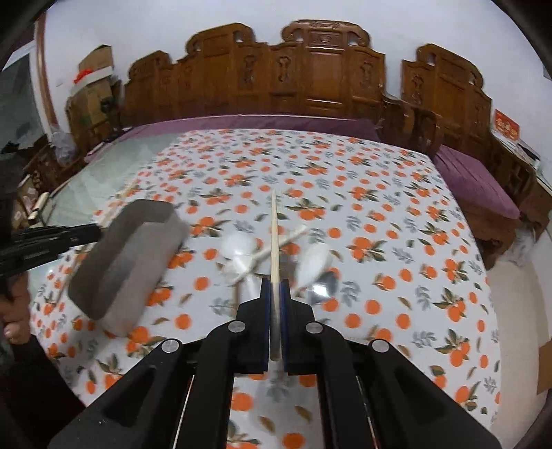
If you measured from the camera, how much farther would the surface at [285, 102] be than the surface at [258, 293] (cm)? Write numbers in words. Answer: eighty-four centimetres
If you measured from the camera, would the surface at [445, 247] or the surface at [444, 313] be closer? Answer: the surface at [444, 313]
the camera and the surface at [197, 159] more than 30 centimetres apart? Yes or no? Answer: yes
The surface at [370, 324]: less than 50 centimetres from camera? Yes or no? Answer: yes
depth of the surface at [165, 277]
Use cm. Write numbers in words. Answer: twenty-seven centimetres
